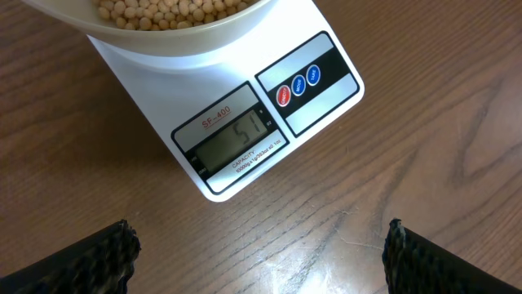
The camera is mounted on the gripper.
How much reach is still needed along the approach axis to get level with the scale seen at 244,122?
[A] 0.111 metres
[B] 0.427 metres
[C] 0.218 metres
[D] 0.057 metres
A
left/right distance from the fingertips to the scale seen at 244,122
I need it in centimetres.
1.3 centimetres left
